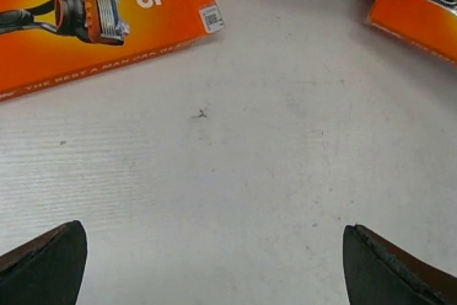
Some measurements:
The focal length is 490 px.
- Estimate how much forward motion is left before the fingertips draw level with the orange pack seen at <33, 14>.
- Approximately 8.3 inches.
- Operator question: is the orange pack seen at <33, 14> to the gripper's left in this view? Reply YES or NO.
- YES.
